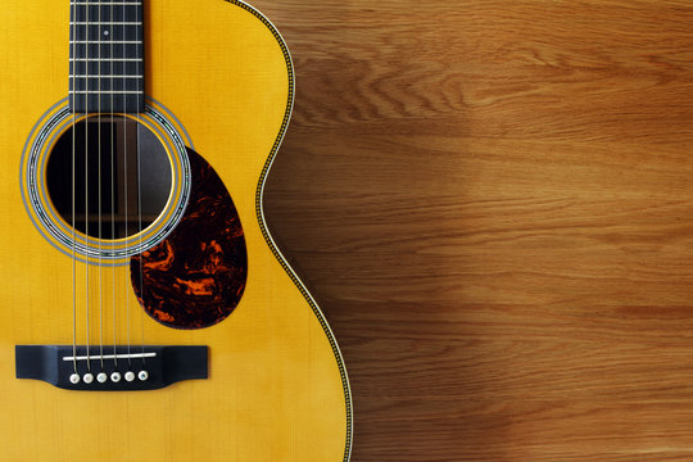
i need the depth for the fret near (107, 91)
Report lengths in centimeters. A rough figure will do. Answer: 65
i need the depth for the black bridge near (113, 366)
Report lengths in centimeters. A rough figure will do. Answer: 66
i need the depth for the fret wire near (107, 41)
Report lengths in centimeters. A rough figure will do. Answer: 65
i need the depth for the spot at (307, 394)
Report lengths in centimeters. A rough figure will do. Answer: 67
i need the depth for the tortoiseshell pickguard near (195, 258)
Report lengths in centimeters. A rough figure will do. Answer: 67
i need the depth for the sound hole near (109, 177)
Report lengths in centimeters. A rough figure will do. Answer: 67
